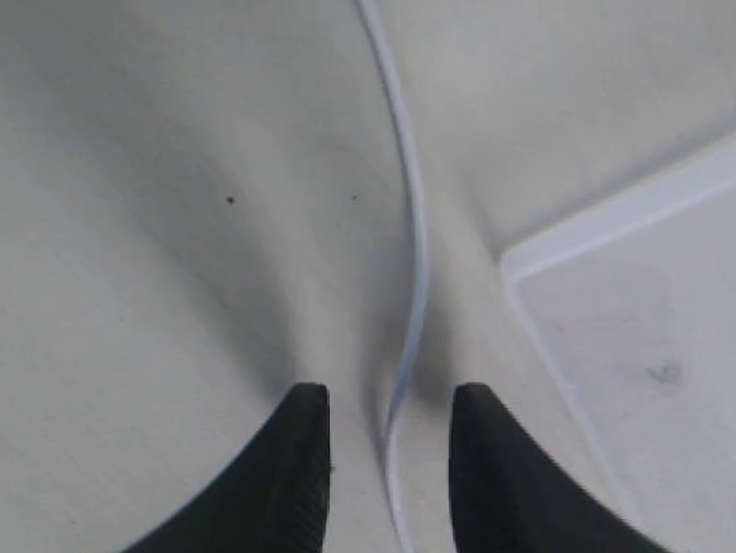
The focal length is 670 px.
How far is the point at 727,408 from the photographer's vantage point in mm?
127

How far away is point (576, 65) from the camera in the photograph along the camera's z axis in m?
0.11

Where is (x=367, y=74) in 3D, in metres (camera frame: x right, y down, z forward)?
(0.000, -0.034, 0.114)

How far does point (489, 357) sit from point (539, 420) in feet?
0.05

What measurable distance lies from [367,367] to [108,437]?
0.05 m

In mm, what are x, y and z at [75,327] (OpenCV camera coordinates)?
(-54, 9, 129)

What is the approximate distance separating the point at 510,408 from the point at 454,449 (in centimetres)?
2.2

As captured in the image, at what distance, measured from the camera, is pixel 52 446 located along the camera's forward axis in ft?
0.45

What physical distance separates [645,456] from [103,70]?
121 mm

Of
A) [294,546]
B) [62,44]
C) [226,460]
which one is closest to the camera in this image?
[294,546]

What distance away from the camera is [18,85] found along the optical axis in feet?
0.39

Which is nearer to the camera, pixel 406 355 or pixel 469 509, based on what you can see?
pixel 469 509

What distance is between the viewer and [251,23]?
0.369 feet

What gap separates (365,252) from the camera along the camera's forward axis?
122 mm

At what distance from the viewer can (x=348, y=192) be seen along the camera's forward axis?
120 millimetres

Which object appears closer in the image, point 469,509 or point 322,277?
point 469,509

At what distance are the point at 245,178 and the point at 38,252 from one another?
0.04 meters

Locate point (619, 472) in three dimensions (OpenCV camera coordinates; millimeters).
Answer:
(49, 38, 132)

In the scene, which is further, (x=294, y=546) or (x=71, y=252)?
(x=71, y=252)

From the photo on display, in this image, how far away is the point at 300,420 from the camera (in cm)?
10.1

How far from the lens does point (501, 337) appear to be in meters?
0.12

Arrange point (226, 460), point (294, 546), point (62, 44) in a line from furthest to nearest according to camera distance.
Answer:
point (226, 460) > point (62, 44) > point (294, 546)

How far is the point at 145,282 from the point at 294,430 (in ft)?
0.15
